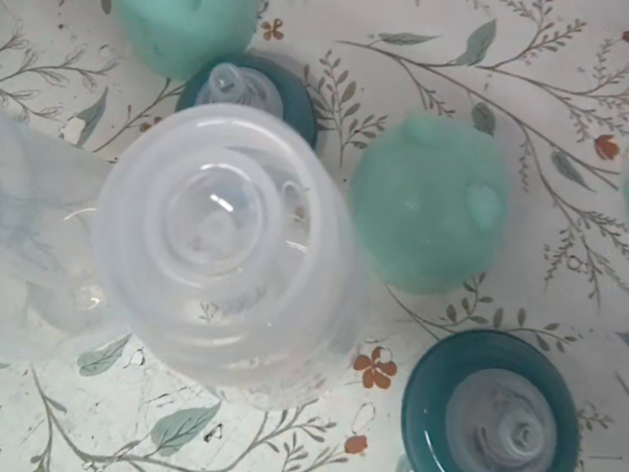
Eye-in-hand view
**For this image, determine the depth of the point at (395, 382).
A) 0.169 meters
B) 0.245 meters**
B

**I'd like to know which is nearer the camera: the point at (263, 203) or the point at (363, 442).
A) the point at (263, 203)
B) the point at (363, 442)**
A

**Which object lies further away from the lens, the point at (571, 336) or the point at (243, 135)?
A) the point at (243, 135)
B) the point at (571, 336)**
B

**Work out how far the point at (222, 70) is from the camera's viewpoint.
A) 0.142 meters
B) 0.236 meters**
B

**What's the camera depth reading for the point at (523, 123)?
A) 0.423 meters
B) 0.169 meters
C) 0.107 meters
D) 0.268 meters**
D

